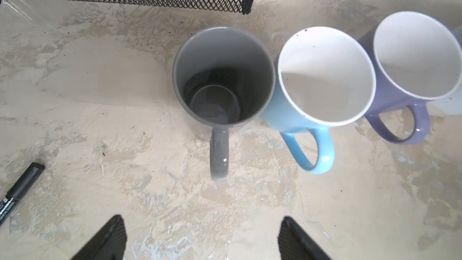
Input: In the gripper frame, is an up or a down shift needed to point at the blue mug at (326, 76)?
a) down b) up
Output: b
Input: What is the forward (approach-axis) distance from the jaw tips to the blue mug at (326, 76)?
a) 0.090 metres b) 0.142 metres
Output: b
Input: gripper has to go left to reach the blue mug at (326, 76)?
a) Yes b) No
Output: b
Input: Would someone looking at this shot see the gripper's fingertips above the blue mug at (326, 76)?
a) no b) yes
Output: a
